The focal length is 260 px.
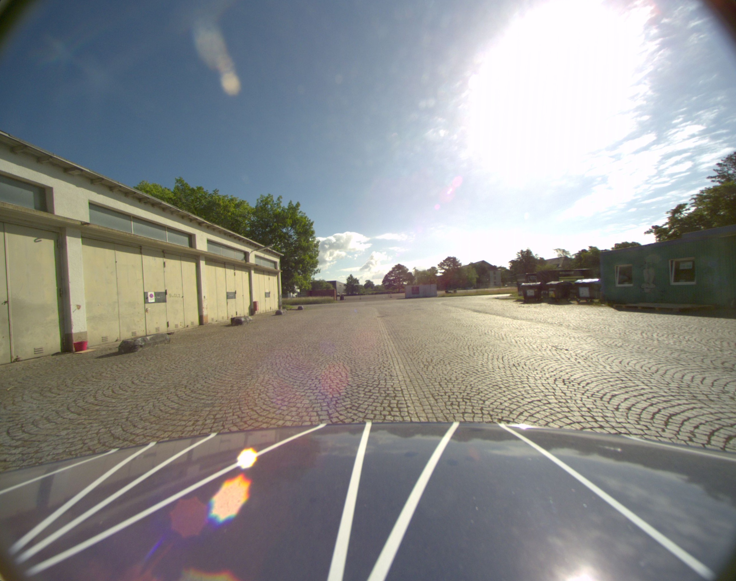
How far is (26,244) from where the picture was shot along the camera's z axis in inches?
272

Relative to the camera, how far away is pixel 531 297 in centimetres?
1990

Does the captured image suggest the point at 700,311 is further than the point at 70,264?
Yes

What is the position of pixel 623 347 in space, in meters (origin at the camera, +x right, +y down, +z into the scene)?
(6.11, 1.30, 6.22)

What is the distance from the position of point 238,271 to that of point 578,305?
71.6 feet

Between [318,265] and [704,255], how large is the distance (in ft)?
101

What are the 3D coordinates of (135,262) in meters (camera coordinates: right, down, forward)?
(-9.12, -1.20, 10.08)

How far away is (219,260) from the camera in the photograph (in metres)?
15.4

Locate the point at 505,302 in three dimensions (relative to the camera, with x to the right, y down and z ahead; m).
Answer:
(11.23, 0.78, 21.26)

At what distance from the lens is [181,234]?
12.7 meters

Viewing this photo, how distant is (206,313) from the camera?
14.0 meters

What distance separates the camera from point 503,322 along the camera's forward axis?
11.0 m

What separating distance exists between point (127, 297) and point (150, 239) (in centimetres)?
274

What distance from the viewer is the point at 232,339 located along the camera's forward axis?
32.7 feet

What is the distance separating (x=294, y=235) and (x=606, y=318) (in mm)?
26772

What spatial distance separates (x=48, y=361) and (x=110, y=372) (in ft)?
10.4

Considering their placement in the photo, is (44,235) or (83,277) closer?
(44,235)

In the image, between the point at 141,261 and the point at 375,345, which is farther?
the point at 141,261

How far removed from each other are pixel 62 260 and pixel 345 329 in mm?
9262

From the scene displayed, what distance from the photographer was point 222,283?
1591 cm

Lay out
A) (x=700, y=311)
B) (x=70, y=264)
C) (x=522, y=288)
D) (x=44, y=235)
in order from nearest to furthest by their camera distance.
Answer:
(x=44, y=235) → (x=70, y=264) → (x=700, y=311) → (x=522, y=288)

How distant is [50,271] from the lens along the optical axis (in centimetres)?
739

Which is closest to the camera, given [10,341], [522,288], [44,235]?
[10,341]
